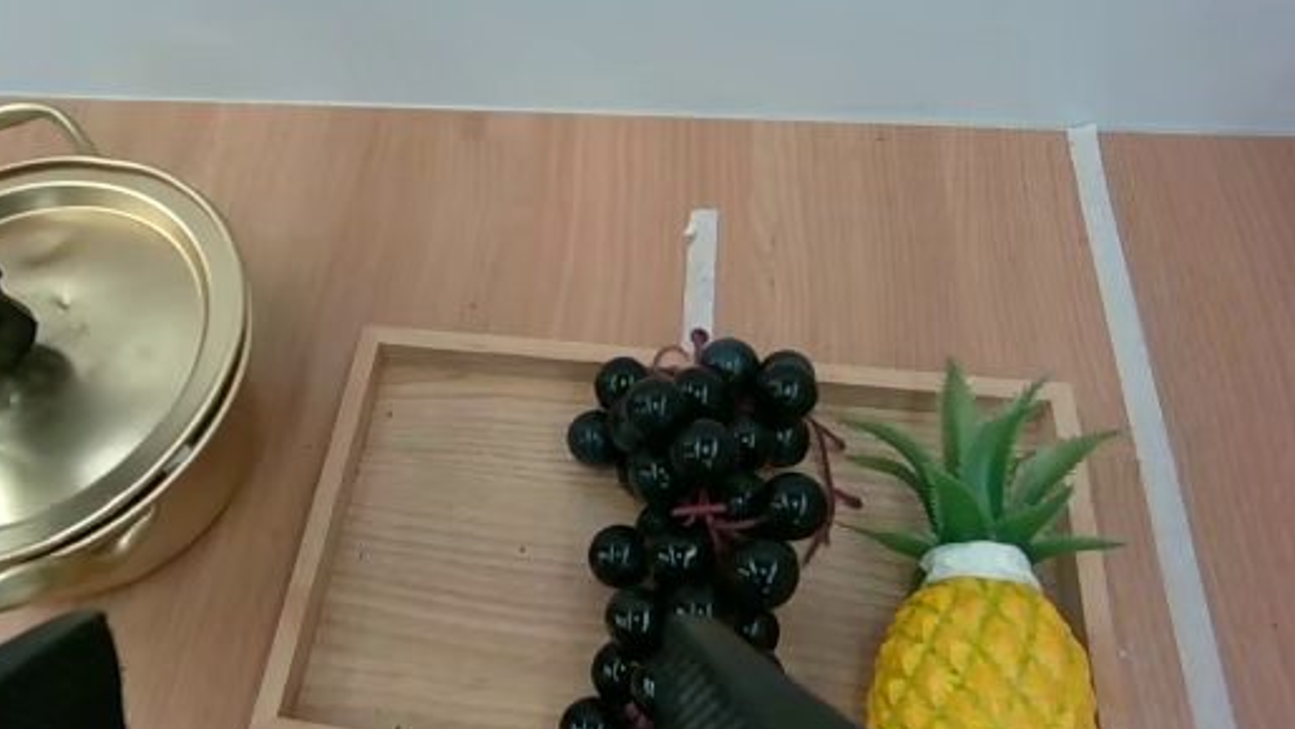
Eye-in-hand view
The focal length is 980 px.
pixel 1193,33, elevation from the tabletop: 53 millimetres
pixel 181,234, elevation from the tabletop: 74 millimetres
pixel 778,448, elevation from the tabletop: 36 millimetres
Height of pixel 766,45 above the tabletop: 42 millimetres
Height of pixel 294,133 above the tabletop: 0 millimetres
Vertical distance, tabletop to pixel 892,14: 59 millimetres
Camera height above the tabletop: 333 millimetres
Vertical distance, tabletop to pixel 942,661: 62 millimetres
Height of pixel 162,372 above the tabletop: 72 millimetres
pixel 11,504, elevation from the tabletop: 71 millimetres
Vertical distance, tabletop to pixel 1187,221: 0 millimetres
